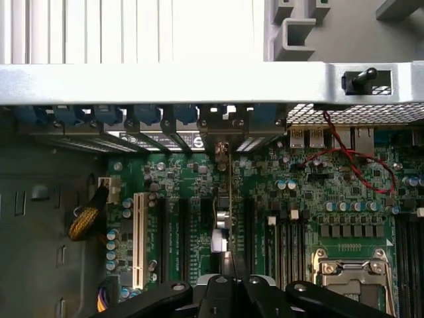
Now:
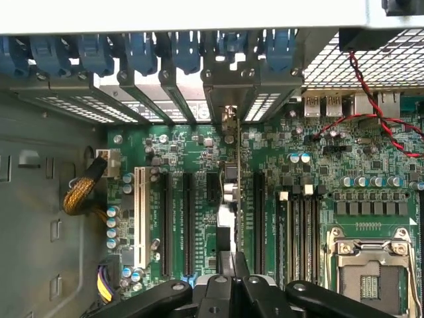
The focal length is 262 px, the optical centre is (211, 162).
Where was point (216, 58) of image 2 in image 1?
[211, 109]
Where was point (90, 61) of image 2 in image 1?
[101, 113]
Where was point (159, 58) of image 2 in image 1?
[161, 110]
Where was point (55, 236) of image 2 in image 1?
[60, 261]
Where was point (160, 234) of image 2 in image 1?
[157, 255]
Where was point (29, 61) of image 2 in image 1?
[47, 111]
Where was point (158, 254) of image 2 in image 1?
[154, 274]
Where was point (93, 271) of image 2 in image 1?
[94, 293]
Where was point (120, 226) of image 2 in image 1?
[119, 249]
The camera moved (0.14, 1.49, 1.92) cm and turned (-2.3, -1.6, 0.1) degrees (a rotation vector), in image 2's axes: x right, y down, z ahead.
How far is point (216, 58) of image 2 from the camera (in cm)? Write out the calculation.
Same point in image 1: (211, 109)
Lens distortion: small
With the camera's turn undone = (211, 109) rotated by (2.3, 1.6, -0.1) degrees = (218, 98)
Shift in y = 98 - 58 = 40 px
Pixels from centre = 98 - 162 = -64 px
Depth = (focal length × move down - pixels from centre × move ahead) / shift = (262 × 1.49 - (-64) × 1.92) / 40 = (390.38 - (-122.88)) / 40 = 513.26 / 40 = 12.8 cm
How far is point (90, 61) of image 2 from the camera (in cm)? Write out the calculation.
Same point in image 1: (101, 113)
Lens distortion: small
With the camera's turn undone = (101, 113) rotated by (2.3, 1.6, -0.1) degrees = (109, 103)
Shift in y = 103 - 61 = 42 px
Pixels from centre = 103 - 162 = -59 px
Depth = (focal length × move down - pixels from centre × move ahead) / shift = (262 × 1.49 - (-59) × 1.92) / 42 = (390.38 - (-113.28)) / 42 = 503.66 / 42 = 12.0 cm
